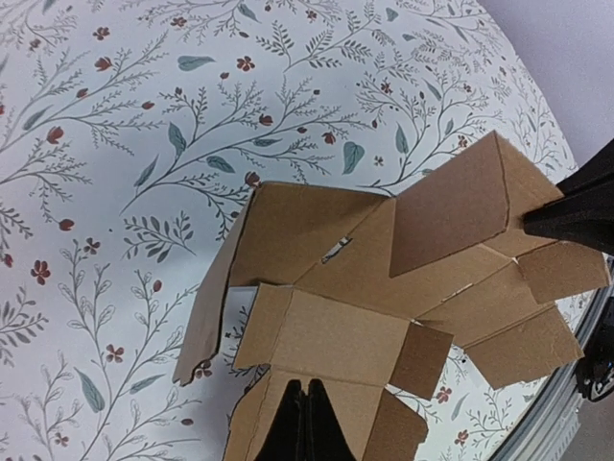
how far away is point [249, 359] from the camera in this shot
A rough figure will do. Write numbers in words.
Twenty centimetres
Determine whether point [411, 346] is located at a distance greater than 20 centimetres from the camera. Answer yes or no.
Yes
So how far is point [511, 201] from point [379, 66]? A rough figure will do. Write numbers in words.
Twenty-four centimetres
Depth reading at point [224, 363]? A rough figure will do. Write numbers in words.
Twenty-one centimetres
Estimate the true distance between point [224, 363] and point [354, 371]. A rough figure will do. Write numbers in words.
Ten centimetres
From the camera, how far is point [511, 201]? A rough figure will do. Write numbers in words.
Twelve centimetres
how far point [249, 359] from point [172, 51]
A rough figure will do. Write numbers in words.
Twenty-six centimetres
